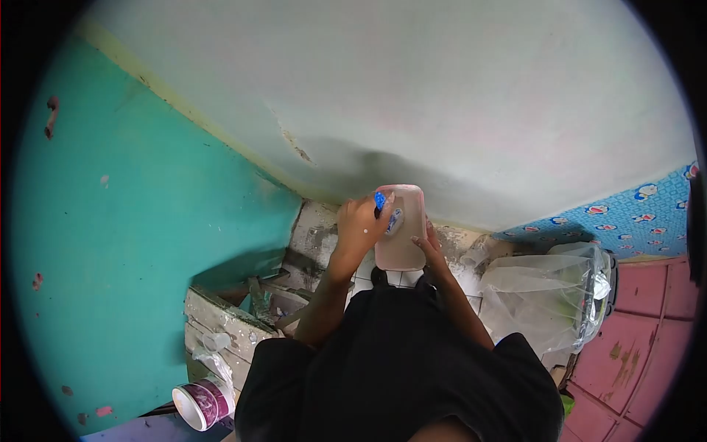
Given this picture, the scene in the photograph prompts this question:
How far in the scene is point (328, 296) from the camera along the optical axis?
38.6 centimetres

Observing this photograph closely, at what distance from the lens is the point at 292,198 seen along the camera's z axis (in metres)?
1.472

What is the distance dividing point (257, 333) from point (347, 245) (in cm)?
47.9

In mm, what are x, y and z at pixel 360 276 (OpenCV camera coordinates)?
(9, 319, 1525)

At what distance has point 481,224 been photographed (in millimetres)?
1112

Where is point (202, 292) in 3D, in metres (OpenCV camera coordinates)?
(-0.591, 0.238, 0.685)

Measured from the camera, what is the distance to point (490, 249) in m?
1.375

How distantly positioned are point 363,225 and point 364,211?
0.024 metres

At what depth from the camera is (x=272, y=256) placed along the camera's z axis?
1413 millimetres

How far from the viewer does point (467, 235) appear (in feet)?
4.744

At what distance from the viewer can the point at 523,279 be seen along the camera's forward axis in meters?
0.813

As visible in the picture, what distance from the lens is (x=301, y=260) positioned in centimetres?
164.6

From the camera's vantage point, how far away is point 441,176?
70.9 cm

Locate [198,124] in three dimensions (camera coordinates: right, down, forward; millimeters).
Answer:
(-569, -372, 589)

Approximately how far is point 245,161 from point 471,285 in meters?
1.534

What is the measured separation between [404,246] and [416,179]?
374mm
